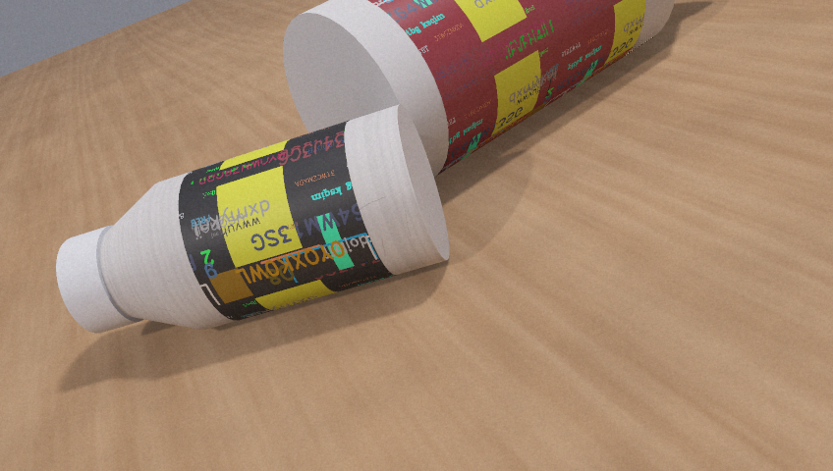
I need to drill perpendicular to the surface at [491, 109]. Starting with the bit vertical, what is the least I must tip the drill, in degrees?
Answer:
65
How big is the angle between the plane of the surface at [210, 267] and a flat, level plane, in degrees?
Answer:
81
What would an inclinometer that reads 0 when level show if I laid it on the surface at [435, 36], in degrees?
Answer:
64
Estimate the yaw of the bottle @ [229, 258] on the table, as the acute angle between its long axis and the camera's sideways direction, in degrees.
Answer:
2
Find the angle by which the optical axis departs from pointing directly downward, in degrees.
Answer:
66
